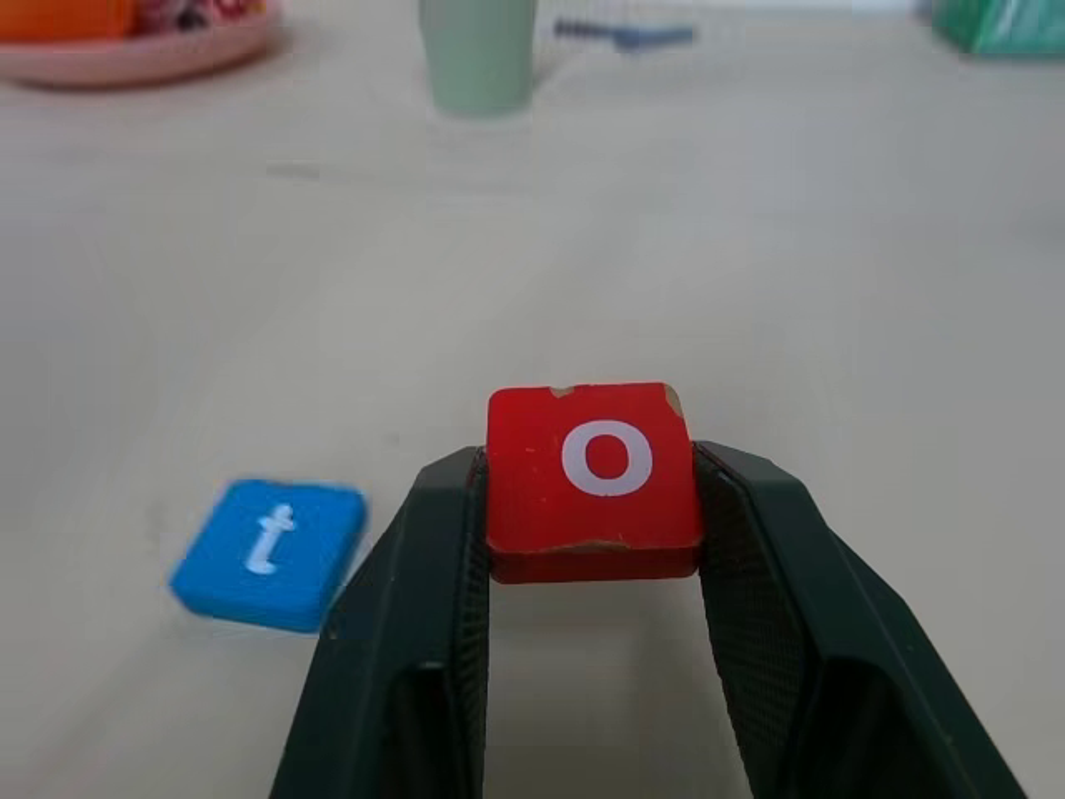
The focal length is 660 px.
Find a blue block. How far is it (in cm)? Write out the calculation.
Position in the image: (268, 558)
Edges: (199, 538), (347, 564)
Span in pixels = sqrt((347 - 199)**2 + (564 - 538)**2) = 150 px
Actual span ~ 3.1 cm
Depth = focal length * actual span / span in pixels = 660 * 3.1 / 150 = 13.6 cm
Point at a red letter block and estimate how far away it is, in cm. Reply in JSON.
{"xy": [593, 500], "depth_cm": 8.9}
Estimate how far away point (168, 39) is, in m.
0.365
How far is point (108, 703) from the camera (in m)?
0.115
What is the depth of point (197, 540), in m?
0.131
